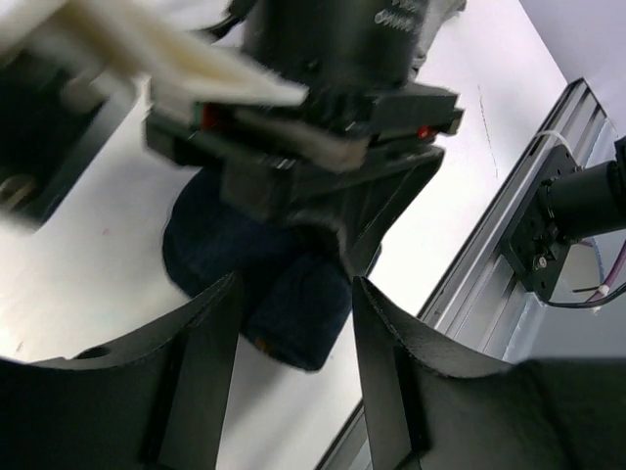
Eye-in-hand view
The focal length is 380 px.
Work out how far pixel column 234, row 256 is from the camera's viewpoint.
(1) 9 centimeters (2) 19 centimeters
2

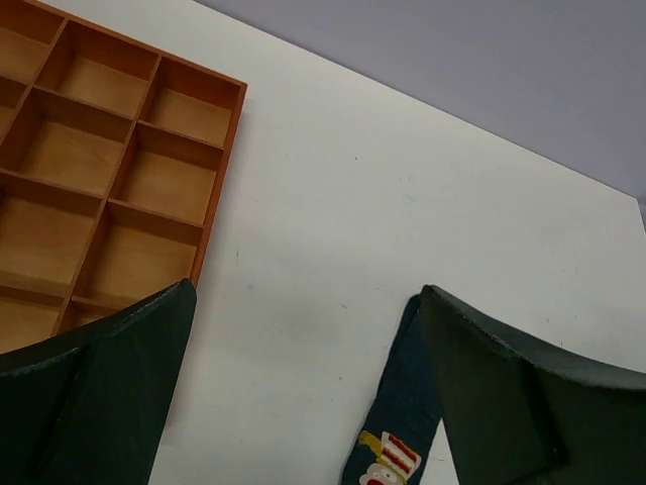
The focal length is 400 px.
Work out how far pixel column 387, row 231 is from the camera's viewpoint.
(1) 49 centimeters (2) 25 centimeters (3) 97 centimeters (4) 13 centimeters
1

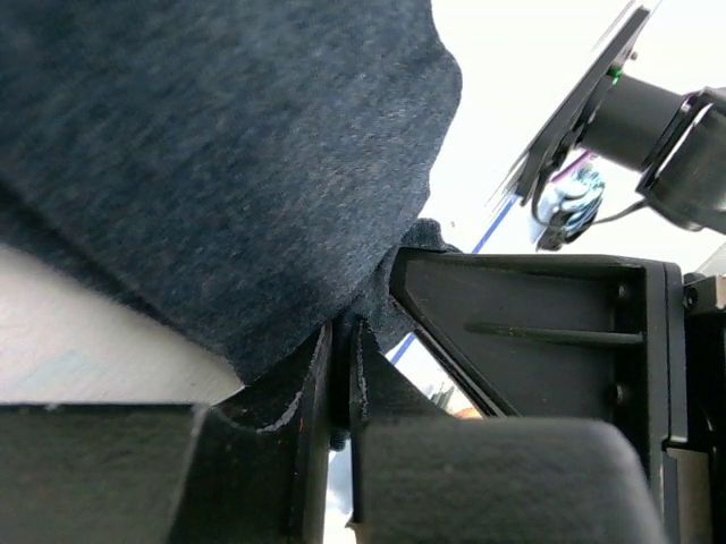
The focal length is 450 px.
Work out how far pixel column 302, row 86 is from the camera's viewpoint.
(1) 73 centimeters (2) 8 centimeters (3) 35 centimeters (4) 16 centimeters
2

